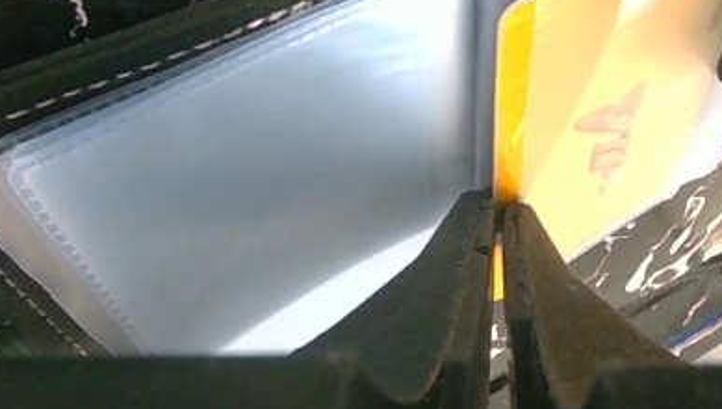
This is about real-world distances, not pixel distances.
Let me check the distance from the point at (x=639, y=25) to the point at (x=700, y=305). 28.2 cm
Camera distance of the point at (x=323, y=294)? 14.8 cm
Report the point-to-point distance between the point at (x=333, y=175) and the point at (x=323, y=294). 3.0 cm
